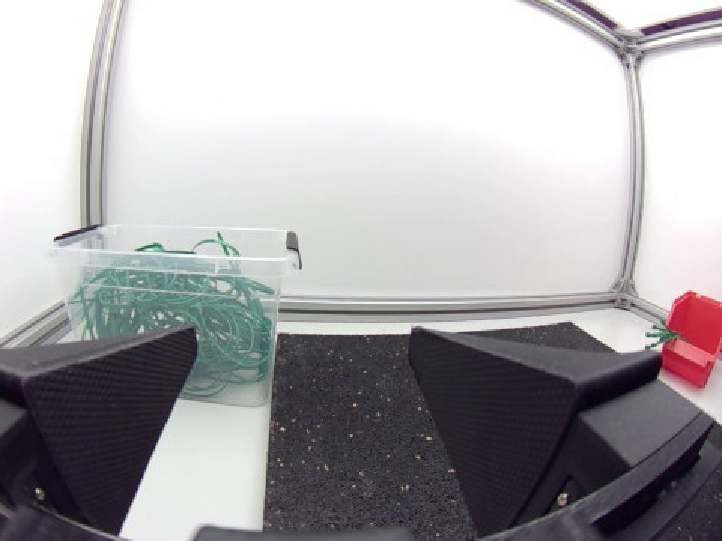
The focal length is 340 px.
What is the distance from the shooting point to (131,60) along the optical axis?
0.45 metres

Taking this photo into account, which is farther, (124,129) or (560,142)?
(560,142)

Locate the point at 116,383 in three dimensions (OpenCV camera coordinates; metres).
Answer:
(-0.045, 0.023, 0.050)

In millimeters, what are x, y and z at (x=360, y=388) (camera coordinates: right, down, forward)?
(3, 141, 393)

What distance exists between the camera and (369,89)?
22.12 inches

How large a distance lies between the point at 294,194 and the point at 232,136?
0.15 metres

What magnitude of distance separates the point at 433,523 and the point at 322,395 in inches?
7.91

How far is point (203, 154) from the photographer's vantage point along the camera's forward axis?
53.2cm

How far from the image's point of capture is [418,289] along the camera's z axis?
27.04 inches

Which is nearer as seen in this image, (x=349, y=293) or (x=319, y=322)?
(x=319, y=322)

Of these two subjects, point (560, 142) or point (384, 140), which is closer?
point (384, 140)

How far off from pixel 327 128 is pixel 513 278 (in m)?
0.52

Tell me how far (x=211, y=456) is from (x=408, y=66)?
676mm

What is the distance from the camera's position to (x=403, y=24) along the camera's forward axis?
0.54 m

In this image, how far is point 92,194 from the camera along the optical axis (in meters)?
0.47

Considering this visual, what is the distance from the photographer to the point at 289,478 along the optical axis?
0.24 metres

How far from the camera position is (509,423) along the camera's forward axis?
0.05 m
